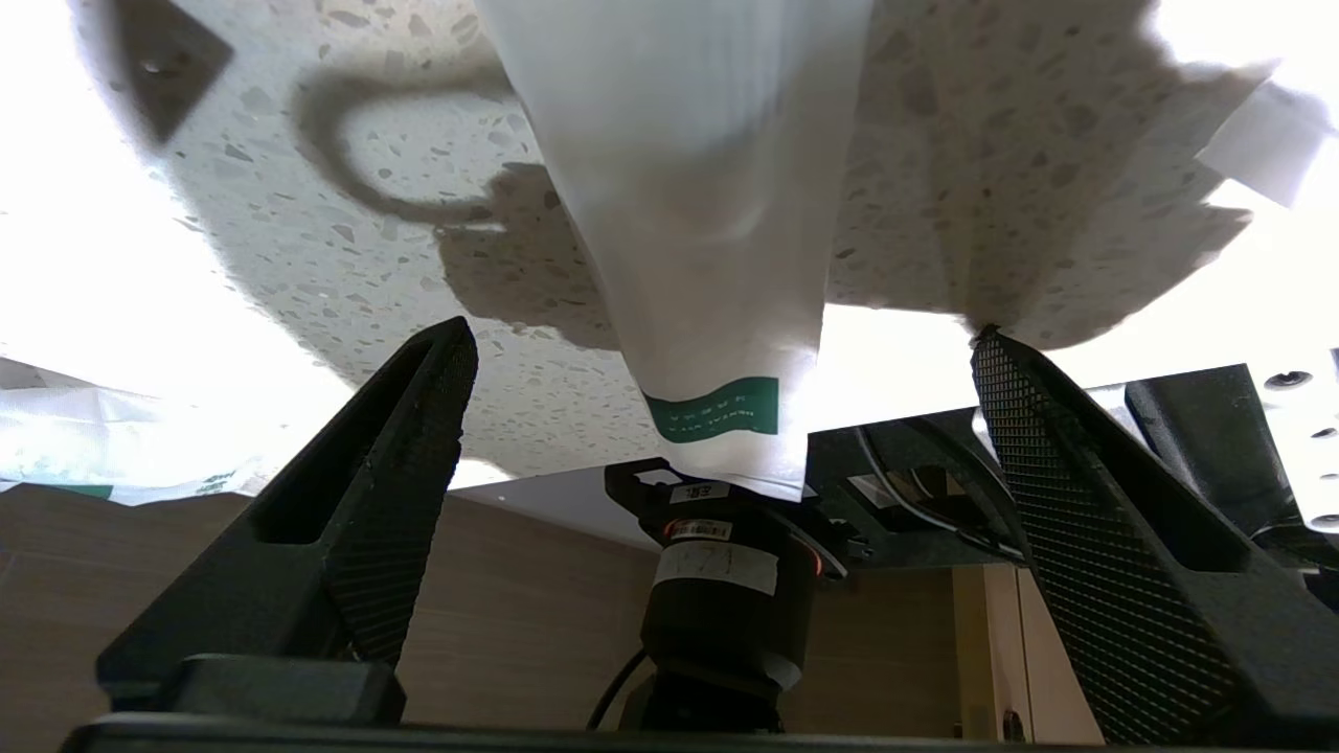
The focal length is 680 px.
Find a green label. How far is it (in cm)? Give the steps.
Position in the image: (736, 409)
Edge pixels: (652, 416), (778, 404)
Size in pixels = √((778 - 652)² + (416 - 404)²) = 127 px
Real size ≈ 2.6 cm
Distance from the camera = focal length × real size / size in pixels = 680 × 2.6 / 127 = 13.9 cm
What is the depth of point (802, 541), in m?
0.36
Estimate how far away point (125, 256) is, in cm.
12.4
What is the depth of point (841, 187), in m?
0.09
